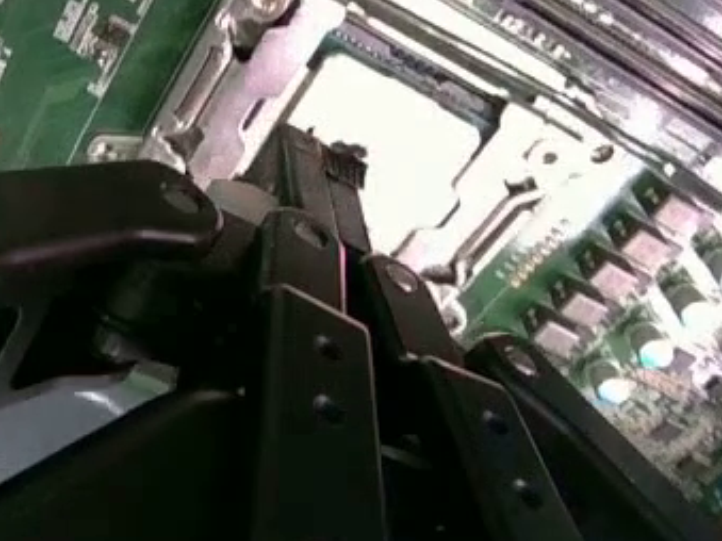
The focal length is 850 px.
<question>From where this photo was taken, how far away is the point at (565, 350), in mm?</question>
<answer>approx. 220 millimetres</answer>
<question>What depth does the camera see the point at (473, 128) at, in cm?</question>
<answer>approx. 17.9 centimetres</answer>
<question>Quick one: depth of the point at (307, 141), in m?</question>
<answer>approx. 0.159 metres</answer>
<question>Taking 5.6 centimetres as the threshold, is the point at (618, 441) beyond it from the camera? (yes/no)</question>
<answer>yes</answer>
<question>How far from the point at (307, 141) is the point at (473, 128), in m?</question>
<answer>approx. 0.040 metres</answer>
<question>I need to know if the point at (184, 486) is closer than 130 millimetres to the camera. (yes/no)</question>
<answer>yes</answer>
